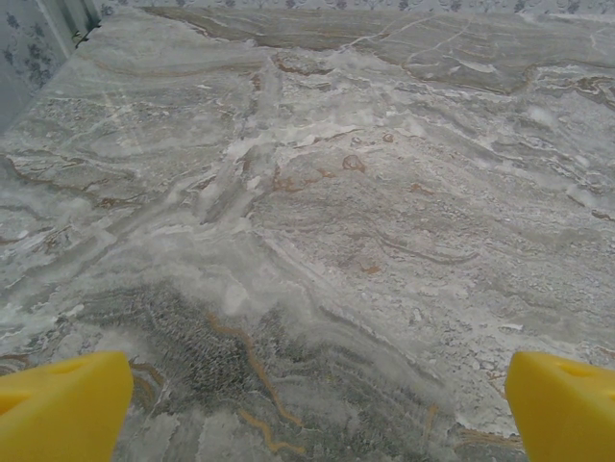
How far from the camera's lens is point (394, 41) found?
327 mm

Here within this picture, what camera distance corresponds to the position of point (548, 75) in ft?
0.952

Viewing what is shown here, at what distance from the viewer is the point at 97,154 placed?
0.239 meters

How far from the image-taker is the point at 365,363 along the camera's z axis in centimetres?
15.6

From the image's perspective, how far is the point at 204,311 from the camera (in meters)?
0.172

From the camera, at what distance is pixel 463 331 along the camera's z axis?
0.164 meters

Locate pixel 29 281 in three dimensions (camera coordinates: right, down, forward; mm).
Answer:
(-138, 24, 182)

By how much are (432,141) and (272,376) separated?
17.5cm

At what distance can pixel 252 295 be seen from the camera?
0.578 ft

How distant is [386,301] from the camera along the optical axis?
0.568 feet

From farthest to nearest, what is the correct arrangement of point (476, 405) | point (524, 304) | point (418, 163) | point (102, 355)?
point (418, 163)
point (524, 304)
point (476, 405)
point (102, 355)

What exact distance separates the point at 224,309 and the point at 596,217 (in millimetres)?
202

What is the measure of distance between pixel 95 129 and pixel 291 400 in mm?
223

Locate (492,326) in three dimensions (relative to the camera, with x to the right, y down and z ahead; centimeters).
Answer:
(7.9, 4.2, 16.5)

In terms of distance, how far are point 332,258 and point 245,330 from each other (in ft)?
0.178

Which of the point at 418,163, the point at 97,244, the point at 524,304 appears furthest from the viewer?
the point at 418,163

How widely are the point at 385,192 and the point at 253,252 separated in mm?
83

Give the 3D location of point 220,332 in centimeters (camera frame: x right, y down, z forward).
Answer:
(-4.0, 4.4, 16.5)

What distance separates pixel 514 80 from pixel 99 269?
311mm

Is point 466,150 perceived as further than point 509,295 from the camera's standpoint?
Yes

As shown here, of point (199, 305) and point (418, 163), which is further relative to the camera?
point (418, 163)

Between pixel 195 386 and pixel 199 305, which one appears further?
pixel 199 305

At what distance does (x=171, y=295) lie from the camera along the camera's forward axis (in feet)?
0.580
